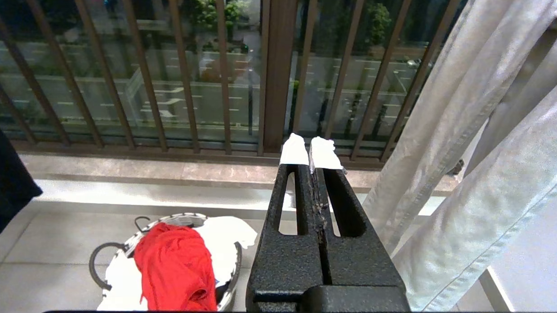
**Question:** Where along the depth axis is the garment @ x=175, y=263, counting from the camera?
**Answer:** I'd estimate 84.9 cm.

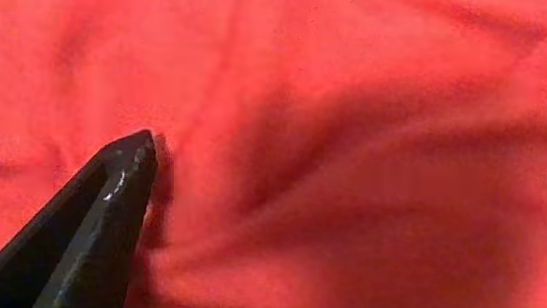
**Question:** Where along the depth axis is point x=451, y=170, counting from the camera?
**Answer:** I'd estimate 10.9 cm.

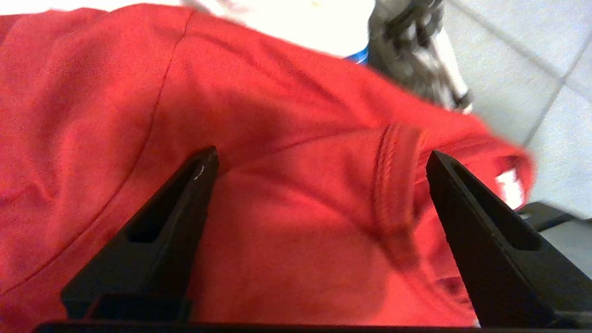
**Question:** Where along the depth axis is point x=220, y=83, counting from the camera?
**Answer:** I'd estimate 13.6 cm.

